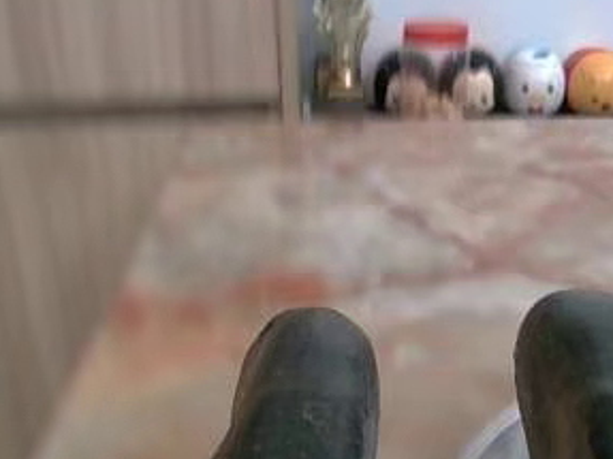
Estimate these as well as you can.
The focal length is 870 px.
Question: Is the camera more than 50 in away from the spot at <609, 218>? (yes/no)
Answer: No

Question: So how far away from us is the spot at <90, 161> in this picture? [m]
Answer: 0.935 m

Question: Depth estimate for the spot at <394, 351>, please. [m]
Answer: 0.400 m

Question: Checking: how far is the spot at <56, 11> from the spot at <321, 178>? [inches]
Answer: 15.0 in

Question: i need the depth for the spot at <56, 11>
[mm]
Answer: 879 mm

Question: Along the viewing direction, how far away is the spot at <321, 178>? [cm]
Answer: 64.8 cm

